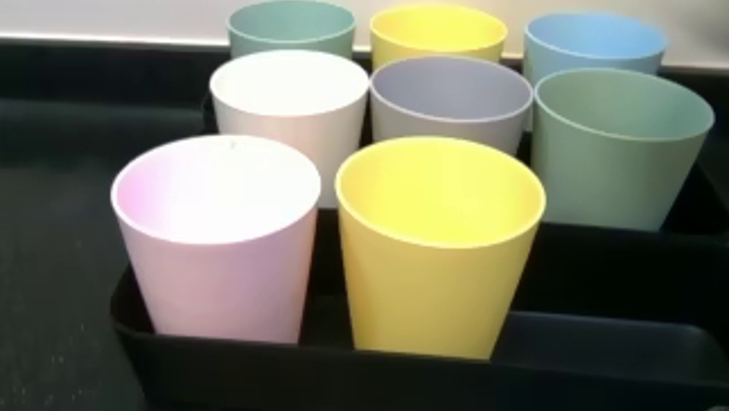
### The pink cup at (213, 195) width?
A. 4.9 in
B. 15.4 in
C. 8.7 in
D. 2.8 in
D

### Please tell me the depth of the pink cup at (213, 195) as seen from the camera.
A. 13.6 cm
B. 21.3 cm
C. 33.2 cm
C

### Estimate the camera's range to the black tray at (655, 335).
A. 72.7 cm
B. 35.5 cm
B

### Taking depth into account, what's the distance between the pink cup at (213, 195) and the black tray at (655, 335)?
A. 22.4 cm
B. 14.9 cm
A

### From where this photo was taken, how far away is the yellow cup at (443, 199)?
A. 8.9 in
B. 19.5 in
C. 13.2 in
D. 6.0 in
C

